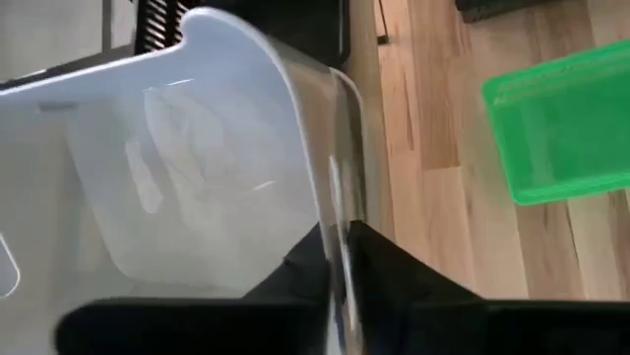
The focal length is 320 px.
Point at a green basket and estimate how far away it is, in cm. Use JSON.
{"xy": [556, 103], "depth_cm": 30.8}
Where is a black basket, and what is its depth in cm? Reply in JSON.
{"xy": [307, 24], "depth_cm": 23.5}
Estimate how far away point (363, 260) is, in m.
0.083
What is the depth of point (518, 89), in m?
0.297
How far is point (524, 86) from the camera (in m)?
0.293
